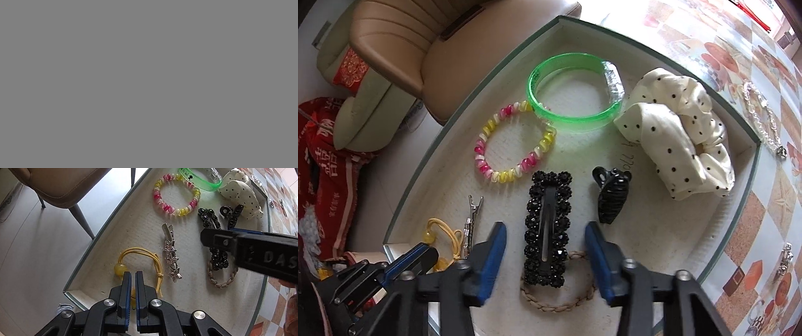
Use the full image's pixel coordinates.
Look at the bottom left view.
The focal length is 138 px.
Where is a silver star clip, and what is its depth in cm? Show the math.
Position in the image: (172, 255)
Edges: (165, 223), (176, 281)
Apparent span = √((176 - 165)² + (281 - 223)²) = 59 px
Actual span ≈ 6.3 cm
Depth = focal length · actual span / apparent span = 138 · 6.3 / 59 = 14.7 cm
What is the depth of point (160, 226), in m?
0.156
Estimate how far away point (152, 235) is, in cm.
15.3
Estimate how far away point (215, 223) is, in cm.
15.3
